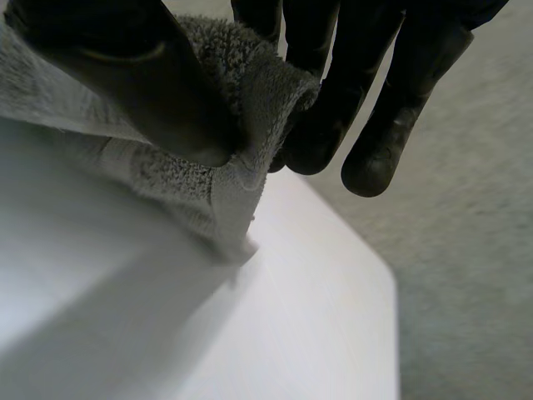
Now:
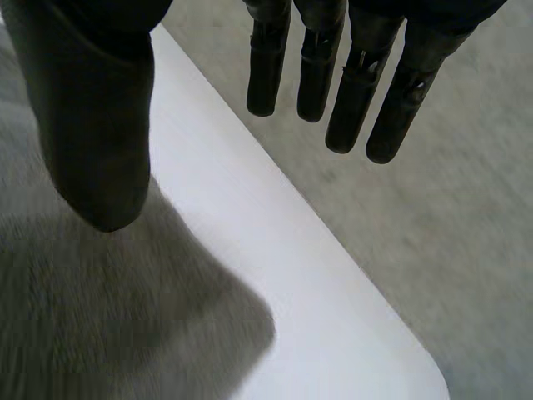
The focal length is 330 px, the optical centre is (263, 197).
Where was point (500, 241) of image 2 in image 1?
[447, 136]
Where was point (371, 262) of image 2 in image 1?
[330, 174]
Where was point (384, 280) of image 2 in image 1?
[344, 189]
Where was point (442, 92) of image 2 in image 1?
out of view
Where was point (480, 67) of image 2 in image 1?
out of view
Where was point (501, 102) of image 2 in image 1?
out of view
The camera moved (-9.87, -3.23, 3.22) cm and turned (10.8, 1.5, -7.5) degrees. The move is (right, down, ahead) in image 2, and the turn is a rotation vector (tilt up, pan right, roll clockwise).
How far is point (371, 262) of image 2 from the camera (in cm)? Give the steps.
Match in image 1: (330, 174)
Lens distortion: small
With the camera's turn undone = (330, 174) rotated by (-10.8, -1.5, 7.5) degrees = (320, 245)
Shift in x = 320 - 371 = -51 px
Pixels from centre = 320 - 263 = 57 px
Depth = (focal length * move right - pixels from centre * move ahead) / shift = (330 * (-9.87) - 57 * 3.22) / (-51) = (-3257.1 - 183.54) / (-51) = -3440.64 / (-51) = 67.5 cm
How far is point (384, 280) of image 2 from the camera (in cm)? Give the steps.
Match in image 1: (344, 189)
Lens distortion: small
With the camera's turn undone = (344, 189) rotated by (-10.8, -1.5, 7.5) degrees = (332, 262)
Shift in x = 332 - 384 = -52 px
Pixels from centre = 332 - 263 = 69 px
Depth = (focal length * move right - pixels from centre * move ahead) / shift = (330 * (-9.87) - 69 * 3.22) / (-52) = (-3257.1 - 222.18) / (-52) = -3479.28 / (-52) = 66.9 cm
